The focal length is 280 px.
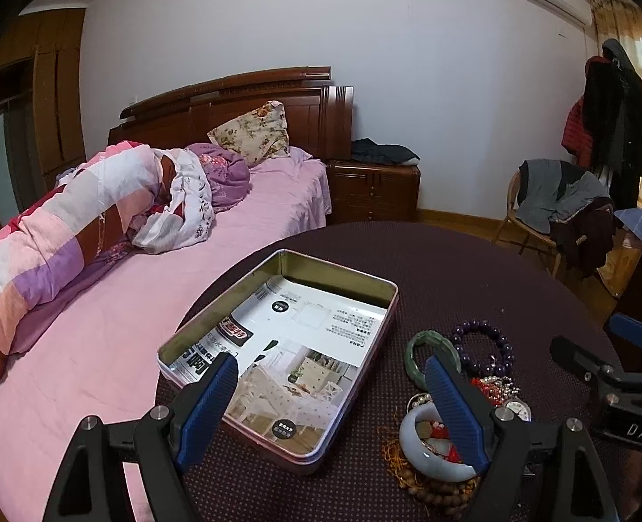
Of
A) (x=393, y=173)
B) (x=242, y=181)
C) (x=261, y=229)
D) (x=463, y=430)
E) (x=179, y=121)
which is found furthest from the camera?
(x=179, y=121)

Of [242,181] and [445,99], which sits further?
[445,99]

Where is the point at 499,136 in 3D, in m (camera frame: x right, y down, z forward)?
(1.260, -0.923, 1.526)

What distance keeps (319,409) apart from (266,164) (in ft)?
4.50

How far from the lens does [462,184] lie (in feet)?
5.87

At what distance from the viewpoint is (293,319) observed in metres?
0.29

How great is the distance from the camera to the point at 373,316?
0.947 ft

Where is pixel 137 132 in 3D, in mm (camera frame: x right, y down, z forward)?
(-1443, -1037, 1638)

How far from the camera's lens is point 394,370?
0.783ft

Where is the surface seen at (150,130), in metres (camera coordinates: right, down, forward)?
(-1.288, -1.008, 1.624)

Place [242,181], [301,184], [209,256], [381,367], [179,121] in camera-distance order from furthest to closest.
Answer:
[179,121] → [301,184] → [242,181] → [209,256] → [381,367]

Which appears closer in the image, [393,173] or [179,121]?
[393,173]

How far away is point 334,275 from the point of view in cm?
31.1

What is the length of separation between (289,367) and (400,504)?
0.503ft

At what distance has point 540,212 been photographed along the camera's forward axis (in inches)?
42.51

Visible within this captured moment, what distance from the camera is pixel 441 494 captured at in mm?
124

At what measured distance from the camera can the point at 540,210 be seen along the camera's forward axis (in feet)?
3.58

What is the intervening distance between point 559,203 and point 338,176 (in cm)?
128.0

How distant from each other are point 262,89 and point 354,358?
5.831 ft

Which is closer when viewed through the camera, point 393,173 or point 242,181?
point 242,181

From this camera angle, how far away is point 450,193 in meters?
1.84

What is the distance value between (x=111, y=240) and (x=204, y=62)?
168.1 cm

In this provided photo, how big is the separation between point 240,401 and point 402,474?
14.1 centimetres
